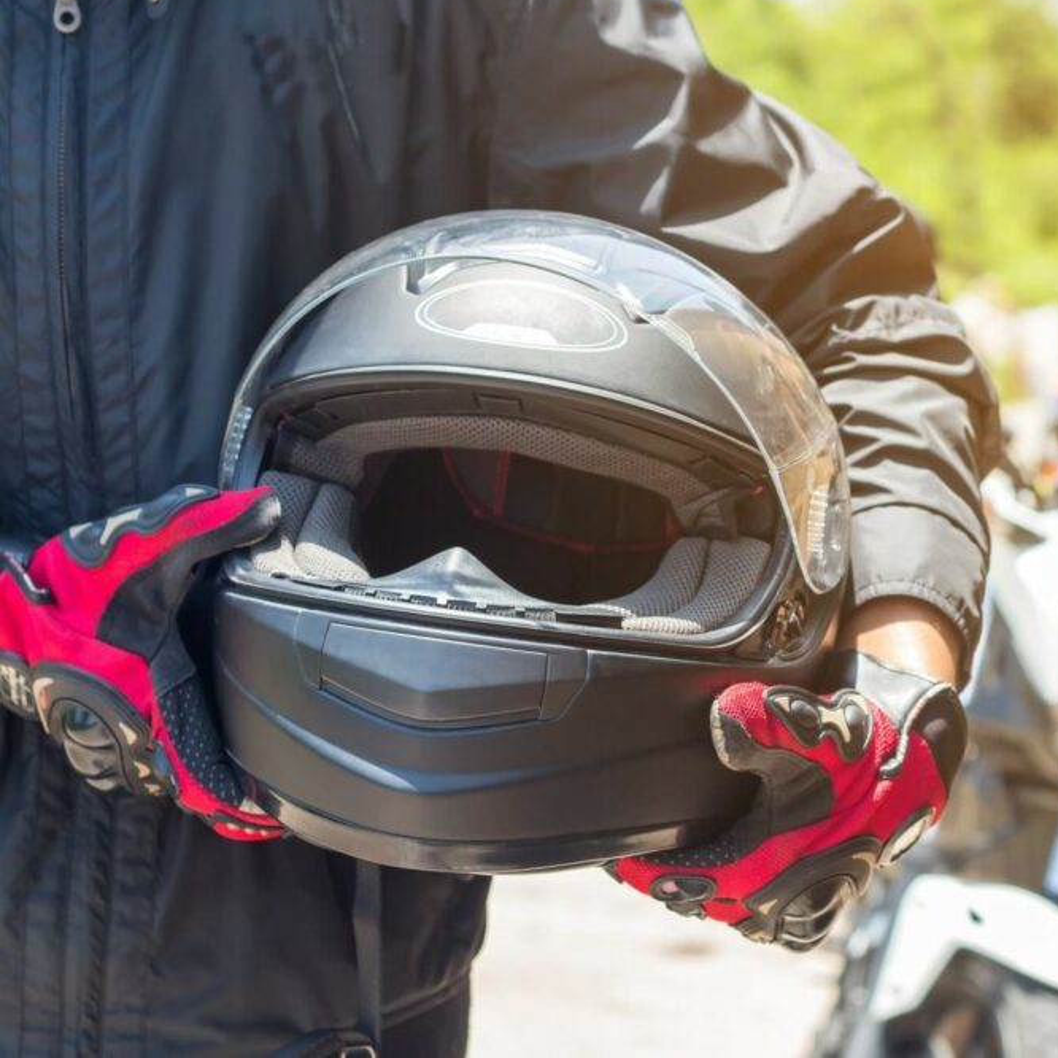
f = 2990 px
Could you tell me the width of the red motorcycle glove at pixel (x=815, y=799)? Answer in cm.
9.4
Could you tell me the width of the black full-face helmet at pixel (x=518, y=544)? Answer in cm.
26.0
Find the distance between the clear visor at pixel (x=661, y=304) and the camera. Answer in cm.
124.0
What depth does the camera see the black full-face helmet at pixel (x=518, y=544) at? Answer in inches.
51.1
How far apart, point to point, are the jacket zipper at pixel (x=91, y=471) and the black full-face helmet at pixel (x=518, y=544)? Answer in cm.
18.6
